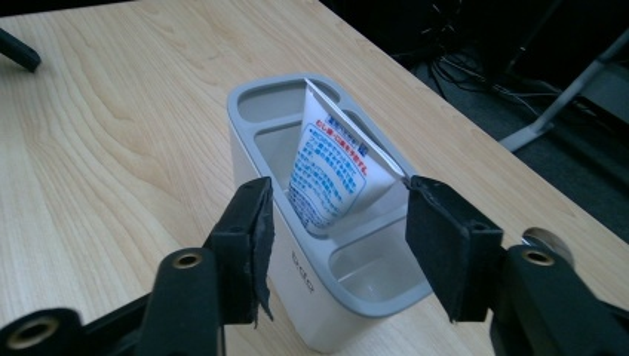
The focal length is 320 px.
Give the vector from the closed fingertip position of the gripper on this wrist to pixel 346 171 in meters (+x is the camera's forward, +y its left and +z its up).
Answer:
(0.019, -0.004, 0.009)

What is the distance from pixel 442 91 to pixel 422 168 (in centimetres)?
148.9

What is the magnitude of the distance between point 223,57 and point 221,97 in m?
0.076

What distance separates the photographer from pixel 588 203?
52.47 inches

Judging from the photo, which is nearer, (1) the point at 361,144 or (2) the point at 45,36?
(1) the point at 361,144

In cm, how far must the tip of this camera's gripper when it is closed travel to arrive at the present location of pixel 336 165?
2.8

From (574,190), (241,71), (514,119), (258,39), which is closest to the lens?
(241,71)

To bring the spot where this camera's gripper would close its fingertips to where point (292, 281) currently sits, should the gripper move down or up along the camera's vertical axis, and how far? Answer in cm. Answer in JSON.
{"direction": "down", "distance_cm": 4.8}

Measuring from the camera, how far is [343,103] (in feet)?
0.665

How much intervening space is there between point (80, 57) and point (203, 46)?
133mm

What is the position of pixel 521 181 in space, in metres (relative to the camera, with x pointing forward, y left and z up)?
(0.352, -0.228, -0.004)

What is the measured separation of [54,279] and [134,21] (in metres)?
0.337

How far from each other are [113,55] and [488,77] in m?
1.850

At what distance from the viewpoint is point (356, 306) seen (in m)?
0.124

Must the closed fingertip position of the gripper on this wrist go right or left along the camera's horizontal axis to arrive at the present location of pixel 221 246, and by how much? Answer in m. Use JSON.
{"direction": "left", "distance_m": 0.029}

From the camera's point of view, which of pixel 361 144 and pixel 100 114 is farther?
pixel 100 114

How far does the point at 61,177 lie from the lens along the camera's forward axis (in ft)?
0.864

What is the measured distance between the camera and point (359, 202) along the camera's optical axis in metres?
0.135

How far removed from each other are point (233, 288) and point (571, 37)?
7.027 ft

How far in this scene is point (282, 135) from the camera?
0.185 m

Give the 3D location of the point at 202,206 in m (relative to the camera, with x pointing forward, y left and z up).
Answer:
(0.269, 0.093, -0.024)

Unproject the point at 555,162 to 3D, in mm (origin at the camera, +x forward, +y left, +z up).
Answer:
(1459, -1101, 70)

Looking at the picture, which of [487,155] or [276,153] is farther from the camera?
[487,155]

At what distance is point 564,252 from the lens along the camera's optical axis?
0.300 meters

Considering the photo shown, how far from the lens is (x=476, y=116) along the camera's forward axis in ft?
5.166

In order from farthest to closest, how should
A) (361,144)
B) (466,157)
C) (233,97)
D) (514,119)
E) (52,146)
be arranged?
(514,119), (466,157), (52,146), (233,97), (361,144)

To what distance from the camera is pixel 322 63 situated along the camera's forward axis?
427 millimetres
